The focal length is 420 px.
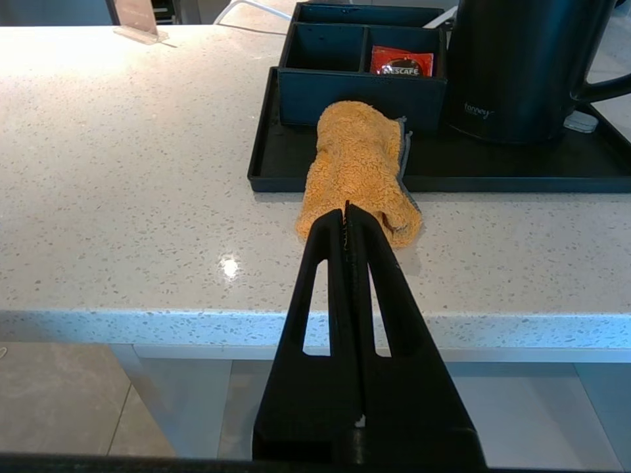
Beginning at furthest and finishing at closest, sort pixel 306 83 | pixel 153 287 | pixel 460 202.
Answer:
pixel 306 83
pixel 460 202
pixel 153 287

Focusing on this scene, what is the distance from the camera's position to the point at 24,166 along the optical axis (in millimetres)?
389

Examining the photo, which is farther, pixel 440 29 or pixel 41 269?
pixel 440 29

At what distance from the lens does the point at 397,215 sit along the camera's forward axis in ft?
0.927

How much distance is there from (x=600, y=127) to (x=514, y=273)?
23.0 centimetres

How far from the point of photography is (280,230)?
32.3 centimetres

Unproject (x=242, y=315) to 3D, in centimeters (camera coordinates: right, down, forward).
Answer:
(-4.6, 5.0, 26.9)

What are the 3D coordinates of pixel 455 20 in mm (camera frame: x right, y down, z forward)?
(131, -203, 396)

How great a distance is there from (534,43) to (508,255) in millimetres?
182

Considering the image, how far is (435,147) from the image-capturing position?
0.406 meters

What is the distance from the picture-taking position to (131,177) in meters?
0.375

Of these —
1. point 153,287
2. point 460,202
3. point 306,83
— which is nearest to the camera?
point 153,287

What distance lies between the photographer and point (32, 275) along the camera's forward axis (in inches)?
11.56

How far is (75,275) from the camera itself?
11.54 inches

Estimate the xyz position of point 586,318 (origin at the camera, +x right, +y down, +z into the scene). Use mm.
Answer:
(173, 53, 270)

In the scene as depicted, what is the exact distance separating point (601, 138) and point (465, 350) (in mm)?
275

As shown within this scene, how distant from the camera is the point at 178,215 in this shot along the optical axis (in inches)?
13.28

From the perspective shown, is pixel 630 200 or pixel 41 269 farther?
pixel 630 200

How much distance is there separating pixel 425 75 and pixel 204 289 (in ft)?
0.984

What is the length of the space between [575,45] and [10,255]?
0.476 meters

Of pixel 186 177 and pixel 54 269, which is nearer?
pixel 54 269

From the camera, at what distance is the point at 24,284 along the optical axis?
0.288m

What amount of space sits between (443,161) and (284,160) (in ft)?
0.476
